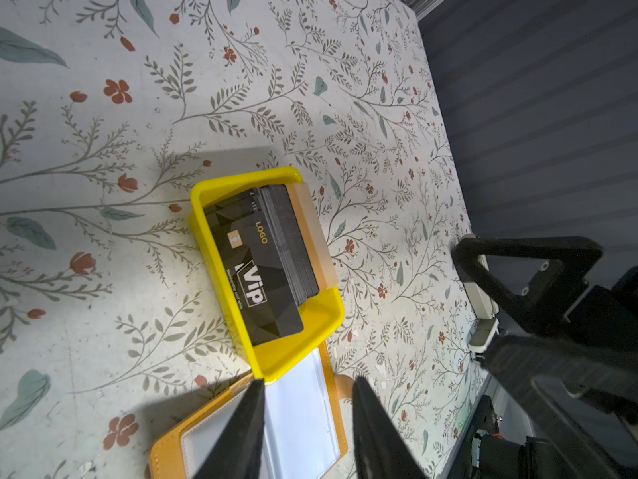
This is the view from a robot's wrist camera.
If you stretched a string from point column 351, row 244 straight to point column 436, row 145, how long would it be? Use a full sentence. Measured point to point, point column 351, row 244 and point column 436, row 145 are 34.7 cm apart.
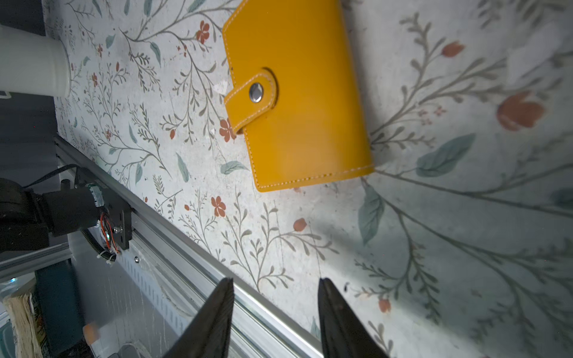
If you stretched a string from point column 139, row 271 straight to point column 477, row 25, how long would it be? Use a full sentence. Measured point to point, point column 139, row 271 and point column 477, row 25 are 40.6 cm apart.
